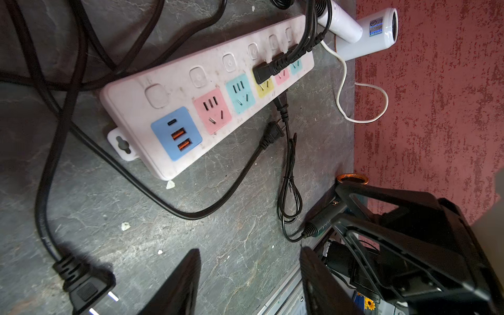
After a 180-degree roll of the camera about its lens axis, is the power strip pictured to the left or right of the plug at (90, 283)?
Left.
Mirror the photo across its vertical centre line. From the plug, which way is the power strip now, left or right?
Left.
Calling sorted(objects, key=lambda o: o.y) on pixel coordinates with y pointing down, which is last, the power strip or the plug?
The plug.
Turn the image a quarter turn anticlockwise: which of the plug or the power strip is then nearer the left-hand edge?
The power strip.
